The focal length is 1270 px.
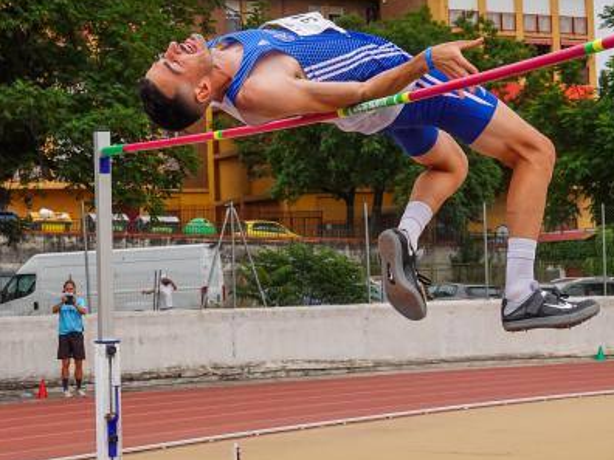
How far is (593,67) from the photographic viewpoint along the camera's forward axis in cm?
5560

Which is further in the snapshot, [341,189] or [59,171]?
[341,189]

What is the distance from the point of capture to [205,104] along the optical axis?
5.08m

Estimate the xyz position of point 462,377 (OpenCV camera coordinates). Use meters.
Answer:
(2.49, 2.36, 20.36)

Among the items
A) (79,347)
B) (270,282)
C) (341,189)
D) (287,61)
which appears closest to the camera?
(287,61)

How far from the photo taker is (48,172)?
2047cm

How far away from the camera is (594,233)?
896 inches

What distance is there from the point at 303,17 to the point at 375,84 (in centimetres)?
57

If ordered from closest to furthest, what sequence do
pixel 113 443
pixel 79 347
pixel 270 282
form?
pixel 113 443, pixel 79 347, pixel 270 282

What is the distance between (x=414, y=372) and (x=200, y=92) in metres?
16.4

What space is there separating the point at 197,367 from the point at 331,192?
76.6 ft

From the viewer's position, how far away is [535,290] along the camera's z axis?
4.96 m

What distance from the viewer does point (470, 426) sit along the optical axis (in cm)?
1425

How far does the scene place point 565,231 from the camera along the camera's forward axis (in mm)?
26453

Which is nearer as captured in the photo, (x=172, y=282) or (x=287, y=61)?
(x=287, y=61)

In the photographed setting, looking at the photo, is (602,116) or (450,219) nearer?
(602,116)

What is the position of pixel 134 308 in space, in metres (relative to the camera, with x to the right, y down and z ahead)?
(-2.79, 1.27, 20.46)

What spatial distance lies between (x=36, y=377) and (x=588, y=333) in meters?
10.4

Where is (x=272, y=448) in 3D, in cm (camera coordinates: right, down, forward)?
(-35, 222, 1290)

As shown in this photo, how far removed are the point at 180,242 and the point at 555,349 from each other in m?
7.36

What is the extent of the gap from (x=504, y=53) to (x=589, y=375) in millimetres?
22336

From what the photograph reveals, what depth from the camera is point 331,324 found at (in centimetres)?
2114

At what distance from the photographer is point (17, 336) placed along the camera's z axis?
18.8 m
